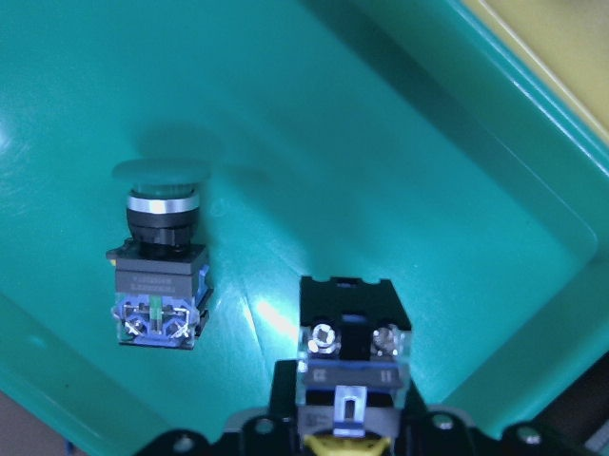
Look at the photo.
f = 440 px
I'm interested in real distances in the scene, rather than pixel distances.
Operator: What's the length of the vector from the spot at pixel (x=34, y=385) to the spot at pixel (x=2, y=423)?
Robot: About 5.2 centimetres.
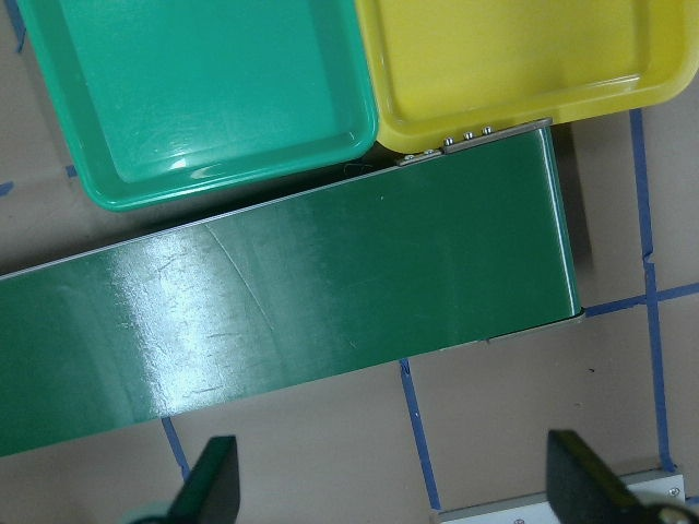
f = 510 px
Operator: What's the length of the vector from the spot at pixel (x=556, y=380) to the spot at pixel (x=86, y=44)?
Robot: About 51.5 centimetres.
